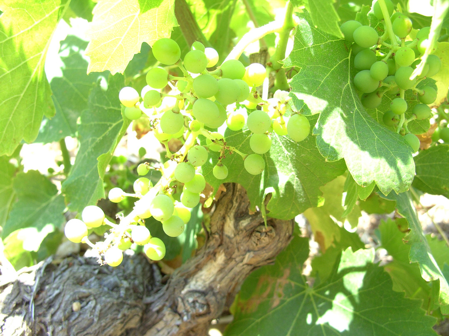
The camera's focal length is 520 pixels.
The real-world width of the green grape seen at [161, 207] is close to 1.3 cm.
